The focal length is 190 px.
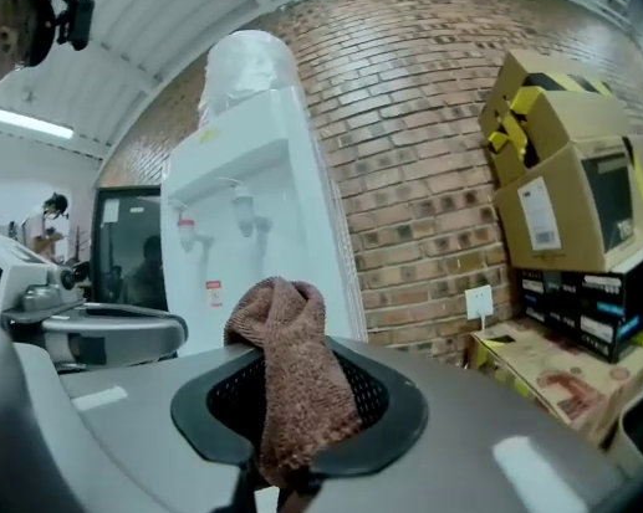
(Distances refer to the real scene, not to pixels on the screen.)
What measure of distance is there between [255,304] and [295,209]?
160 mm

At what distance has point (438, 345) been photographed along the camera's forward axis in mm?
517

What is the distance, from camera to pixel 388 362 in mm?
75

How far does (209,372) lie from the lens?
0.058 m

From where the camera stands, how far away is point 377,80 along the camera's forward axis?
0.547 meters

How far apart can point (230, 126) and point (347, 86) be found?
64.1cm

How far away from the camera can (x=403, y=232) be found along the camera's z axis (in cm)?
55.1

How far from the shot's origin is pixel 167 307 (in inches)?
23.57

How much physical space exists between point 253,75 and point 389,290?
25.91 inches

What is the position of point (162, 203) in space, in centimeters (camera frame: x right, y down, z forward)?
(-28.9, -9.5, 26.6)

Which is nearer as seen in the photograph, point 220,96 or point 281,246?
point 281,246

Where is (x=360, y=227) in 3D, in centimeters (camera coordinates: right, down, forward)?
(12.2, -8.9, 58.7)

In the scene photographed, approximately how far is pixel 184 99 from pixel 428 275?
176.0cm

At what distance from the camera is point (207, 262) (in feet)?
0.886

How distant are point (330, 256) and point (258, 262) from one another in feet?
0.356

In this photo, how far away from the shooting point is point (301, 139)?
0.202m

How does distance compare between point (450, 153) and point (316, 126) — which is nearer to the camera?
point (450, 153)

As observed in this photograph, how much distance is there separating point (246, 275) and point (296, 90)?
0.275m

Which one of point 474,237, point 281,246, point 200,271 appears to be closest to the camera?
point 281,246

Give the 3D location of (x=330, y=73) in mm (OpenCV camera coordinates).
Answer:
(57, -766, 595)

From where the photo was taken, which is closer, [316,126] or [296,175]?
[296,175]

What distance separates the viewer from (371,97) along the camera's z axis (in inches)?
22.00

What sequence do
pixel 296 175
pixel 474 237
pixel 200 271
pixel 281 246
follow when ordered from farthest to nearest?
pixel 474 237 → pixel 200 271 → pixel 281 246 → pixel 296 175
